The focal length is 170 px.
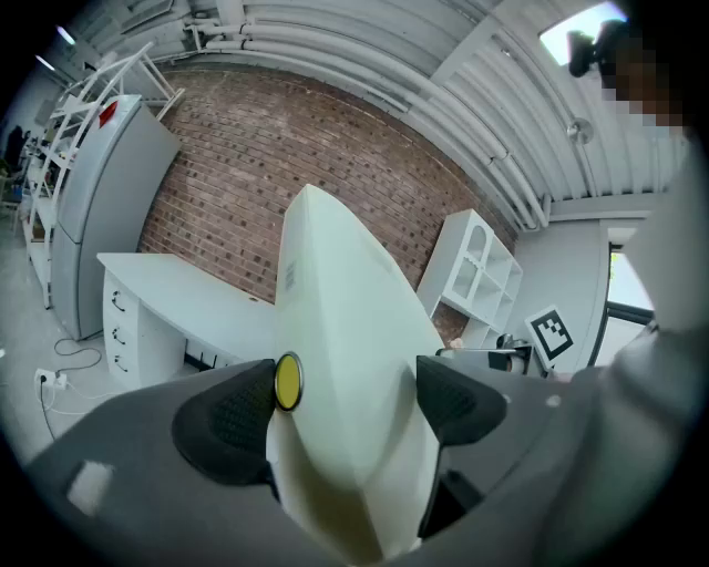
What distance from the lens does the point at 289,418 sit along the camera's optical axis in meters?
0.06

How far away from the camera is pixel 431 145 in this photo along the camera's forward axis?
3.875 feet

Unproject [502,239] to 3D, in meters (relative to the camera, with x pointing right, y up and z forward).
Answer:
(1.728, 0.482, 1.518)

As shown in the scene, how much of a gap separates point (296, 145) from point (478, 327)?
206.3cm

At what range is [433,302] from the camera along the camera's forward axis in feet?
3.30

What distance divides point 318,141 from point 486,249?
146.2 centimetres

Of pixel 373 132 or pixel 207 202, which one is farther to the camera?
pixel 373 132

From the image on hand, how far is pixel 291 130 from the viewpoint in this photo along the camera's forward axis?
91.9 cm

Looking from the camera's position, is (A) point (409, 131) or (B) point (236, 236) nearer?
(B) point (236, 236)

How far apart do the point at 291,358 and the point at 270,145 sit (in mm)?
1397

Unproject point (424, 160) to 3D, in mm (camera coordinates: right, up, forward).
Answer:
(619, 1041, 1180)

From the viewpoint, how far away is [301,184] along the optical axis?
3.274 feet

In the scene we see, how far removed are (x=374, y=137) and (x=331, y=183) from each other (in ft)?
1.81

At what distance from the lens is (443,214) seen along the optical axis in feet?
4.18

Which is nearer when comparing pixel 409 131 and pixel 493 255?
pixel 409 131

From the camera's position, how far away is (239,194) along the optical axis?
910mm

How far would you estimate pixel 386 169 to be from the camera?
3.656ft

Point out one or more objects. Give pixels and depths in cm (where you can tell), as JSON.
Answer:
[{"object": "board", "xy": [343, 322]}, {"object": "yellow disc", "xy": [287, 381], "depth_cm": 7.0}]
